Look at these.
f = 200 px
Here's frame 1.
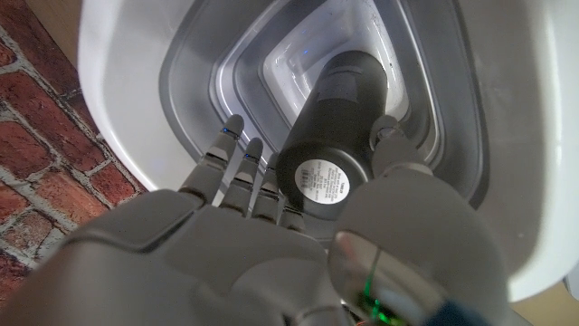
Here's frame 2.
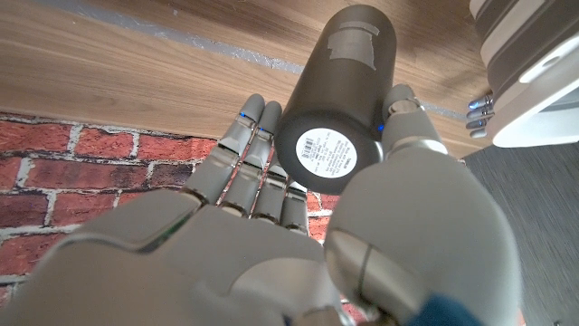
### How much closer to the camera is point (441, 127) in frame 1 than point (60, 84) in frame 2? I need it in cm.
19.7cm.

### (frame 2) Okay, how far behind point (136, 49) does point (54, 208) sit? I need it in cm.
7.0cm.

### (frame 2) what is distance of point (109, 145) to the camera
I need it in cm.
45.0cm.

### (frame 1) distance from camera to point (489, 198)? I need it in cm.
11.6cm.

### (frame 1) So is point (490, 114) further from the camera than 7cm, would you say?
Yes.

